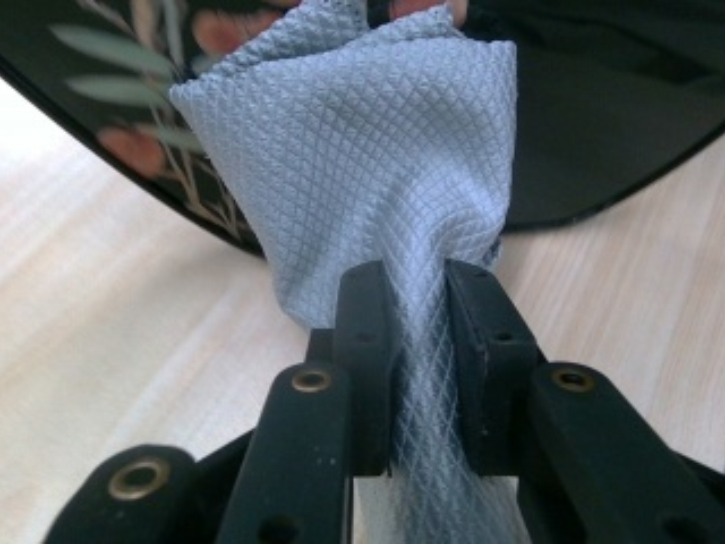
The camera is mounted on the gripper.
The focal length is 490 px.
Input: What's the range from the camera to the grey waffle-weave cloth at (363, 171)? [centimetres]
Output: 9.2 cm
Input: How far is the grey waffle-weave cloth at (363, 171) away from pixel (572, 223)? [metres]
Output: 0.102 m
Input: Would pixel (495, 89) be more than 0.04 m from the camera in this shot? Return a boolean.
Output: True
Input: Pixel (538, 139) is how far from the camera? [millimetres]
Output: 131 mm
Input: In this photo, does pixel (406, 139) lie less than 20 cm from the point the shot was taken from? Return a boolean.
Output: True
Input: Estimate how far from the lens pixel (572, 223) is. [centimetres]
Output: 16.5 cm
